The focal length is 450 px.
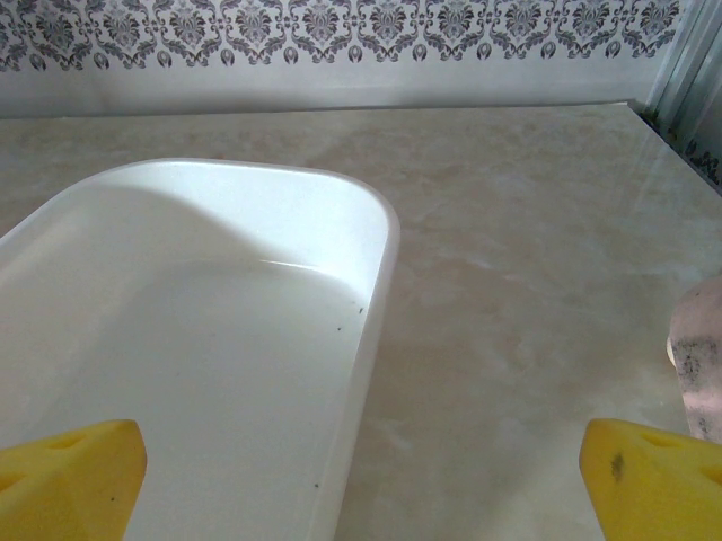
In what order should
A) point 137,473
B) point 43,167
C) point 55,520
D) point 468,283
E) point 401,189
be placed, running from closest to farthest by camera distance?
point 55,520 → point 137,473 → point 468,283 → point 401,189 → point 43,167

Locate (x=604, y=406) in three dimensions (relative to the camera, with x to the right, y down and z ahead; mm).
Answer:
(107, 58, 193)

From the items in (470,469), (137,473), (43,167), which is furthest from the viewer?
(43,167)

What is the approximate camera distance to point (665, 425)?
18.6 centimetres

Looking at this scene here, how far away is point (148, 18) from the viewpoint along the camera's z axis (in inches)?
15.29

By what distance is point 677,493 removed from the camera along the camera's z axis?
0.222ft

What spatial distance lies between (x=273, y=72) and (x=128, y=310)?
285 millimetres

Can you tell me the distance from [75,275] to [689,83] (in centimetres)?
51.2

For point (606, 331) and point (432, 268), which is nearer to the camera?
point (606, 331)

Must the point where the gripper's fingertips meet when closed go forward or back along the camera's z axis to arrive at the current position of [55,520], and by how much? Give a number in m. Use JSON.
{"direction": "back", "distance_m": 0.025}

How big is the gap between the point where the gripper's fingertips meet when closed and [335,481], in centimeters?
7.0

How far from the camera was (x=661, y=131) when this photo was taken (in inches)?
16.72

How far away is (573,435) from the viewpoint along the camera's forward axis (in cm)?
18.4

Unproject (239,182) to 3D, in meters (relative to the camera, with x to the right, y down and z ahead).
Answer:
(-0.063, -0.048, 0.230)

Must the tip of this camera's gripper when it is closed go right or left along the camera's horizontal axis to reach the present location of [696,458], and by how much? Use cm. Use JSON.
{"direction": "right", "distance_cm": 5.5}

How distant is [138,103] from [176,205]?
0.896 feet

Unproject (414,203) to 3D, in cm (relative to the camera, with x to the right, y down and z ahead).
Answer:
(3.7, -5.0, 30.7)

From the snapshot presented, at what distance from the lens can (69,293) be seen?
20.3 cm

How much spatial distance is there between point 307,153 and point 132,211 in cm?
16.7

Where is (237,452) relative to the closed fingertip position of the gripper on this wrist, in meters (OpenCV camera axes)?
(-0.051, 0.037, 0.086)

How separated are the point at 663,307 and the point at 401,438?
0.528 ft

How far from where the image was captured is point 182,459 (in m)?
0.178

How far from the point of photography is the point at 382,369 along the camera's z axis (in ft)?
0.691

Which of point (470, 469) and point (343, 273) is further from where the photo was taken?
point (343, 273)

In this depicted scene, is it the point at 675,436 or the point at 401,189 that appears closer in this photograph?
the point at 675,436

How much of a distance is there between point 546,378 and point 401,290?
0.282 feet

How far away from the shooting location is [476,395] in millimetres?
199
